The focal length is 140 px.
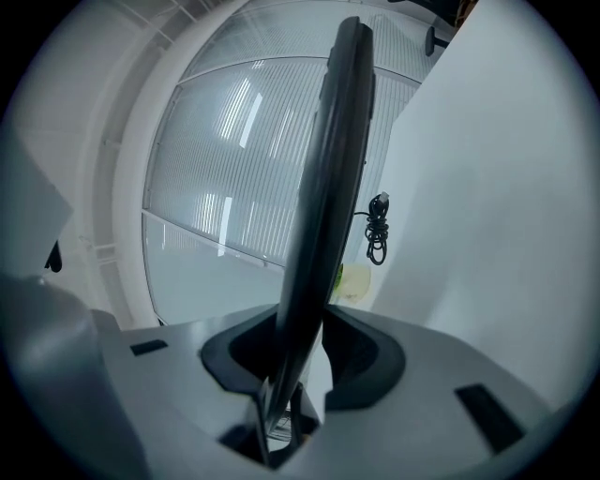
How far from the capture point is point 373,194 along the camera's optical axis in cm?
51.4

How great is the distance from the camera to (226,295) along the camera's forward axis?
2.316 ft

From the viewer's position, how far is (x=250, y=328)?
6.3 cm

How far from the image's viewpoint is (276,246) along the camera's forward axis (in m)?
0.62

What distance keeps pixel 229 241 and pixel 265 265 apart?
0.732ft

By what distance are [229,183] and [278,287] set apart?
1.803 feet

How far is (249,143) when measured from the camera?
55.5cm

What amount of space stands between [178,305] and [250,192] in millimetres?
1050

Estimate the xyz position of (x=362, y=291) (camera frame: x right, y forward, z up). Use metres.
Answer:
(0.159, 0.352, -0.145)

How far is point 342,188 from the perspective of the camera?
0.209 feet

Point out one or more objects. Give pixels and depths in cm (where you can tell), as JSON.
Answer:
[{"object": "keyboard", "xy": [328, 187], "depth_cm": 6.3}, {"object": "desk", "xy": [487, 187]}]

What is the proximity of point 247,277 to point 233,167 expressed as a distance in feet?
1.77

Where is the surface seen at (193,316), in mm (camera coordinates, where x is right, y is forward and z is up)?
(-805, 804, -579)

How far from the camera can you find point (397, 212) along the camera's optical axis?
0.32 m

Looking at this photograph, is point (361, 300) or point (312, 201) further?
point (361, 300)

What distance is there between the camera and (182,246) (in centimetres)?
70.8

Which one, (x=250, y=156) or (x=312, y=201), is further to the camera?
(x=250, y=156)

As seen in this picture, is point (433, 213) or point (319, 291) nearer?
point (319, 291)
